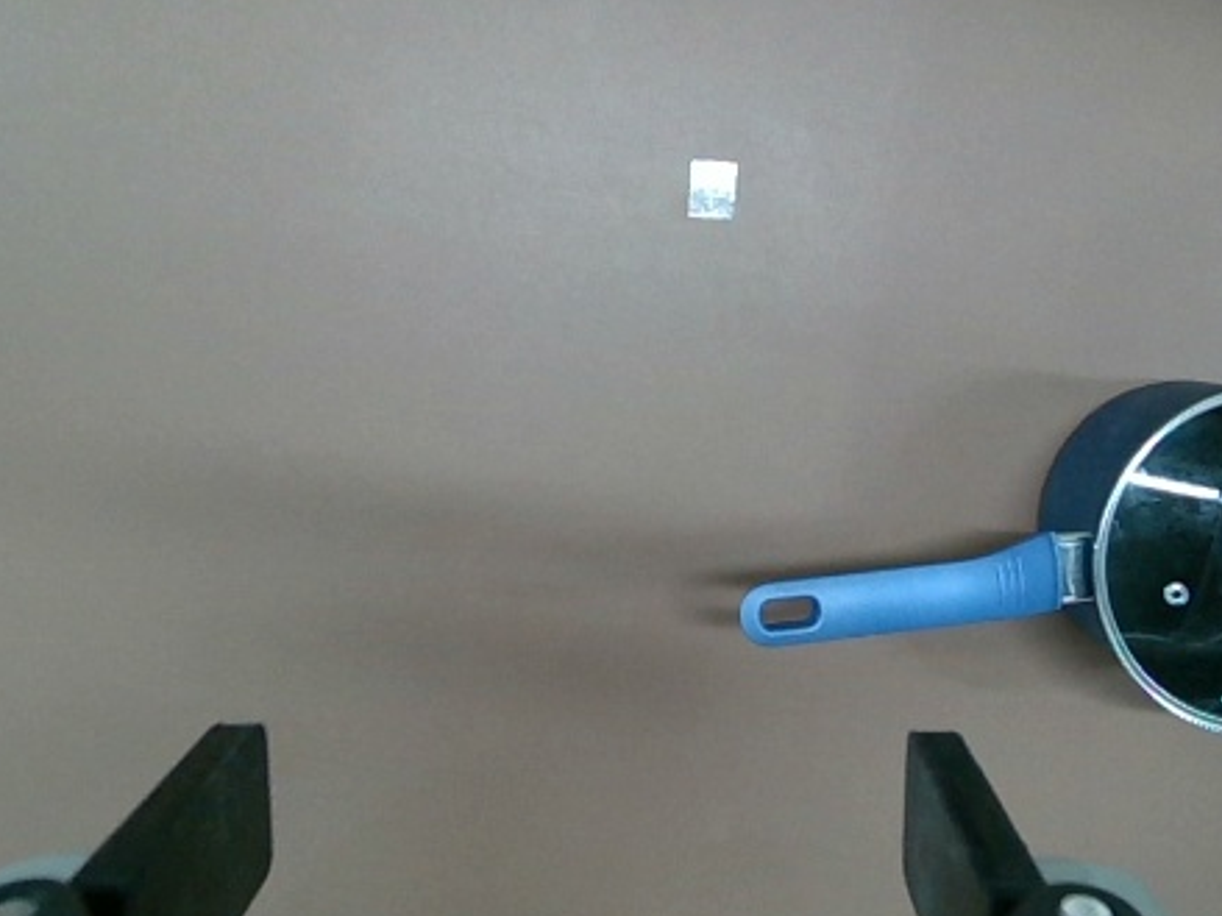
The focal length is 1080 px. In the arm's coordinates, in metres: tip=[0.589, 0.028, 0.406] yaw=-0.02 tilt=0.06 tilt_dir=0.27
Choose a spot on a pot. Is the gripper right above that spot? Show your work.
Pot: pixel (1095, 502)
Going straight down, the gripper lands at: (600, 406)
Error right in the image: about 0.239 m
Error up in the image: about -0.044 m
Image right, in the arm's axes = (cos(yaw), sin(yaw)) = (cos(-0.02), sin(-0.02)) = (1.000, -0.020)
Image up, in the arm's axes = (-sin(yaw), cos(yaw)) = (0.020, 1.000)
Move = error right * image right + error up * image up = 0.239 * (1.000, -0.020) + (-0.044) * (0.020, 1.000) = (0.238, -0.049) m
Target = tip + move = (0.589, 0.028) + (0.238, -0.049) = (0.827, -0.021) m
Distance to move = sqrt(0.238^2 + (-0.049)^2) = 0.243 m
Lined up (within 0.02 m)? 0.243 >= 0.02, so no
